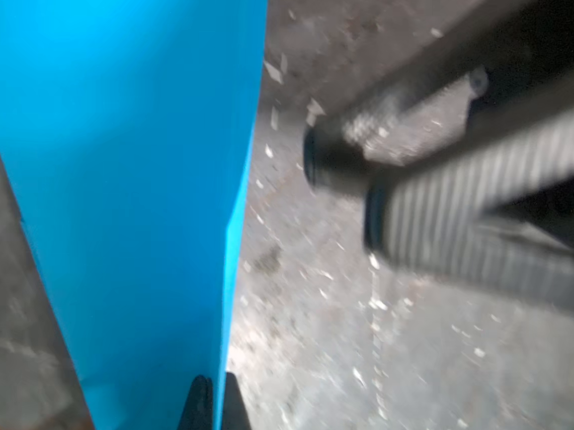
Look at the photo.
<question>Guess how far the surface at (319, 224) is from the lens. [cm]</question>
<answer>about 15.0 centimetres</answer>
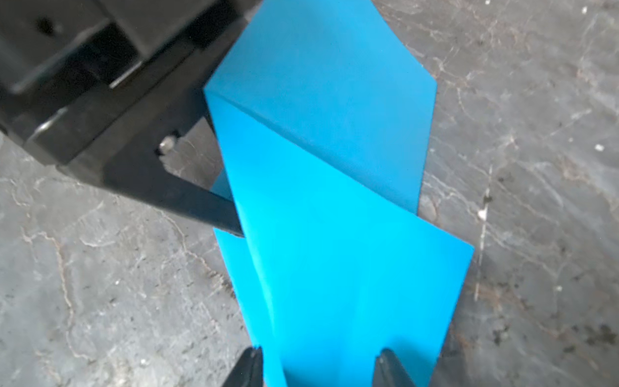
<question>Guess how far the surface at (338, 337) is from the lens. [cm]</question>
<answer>about 9.9 centimetres</answer>
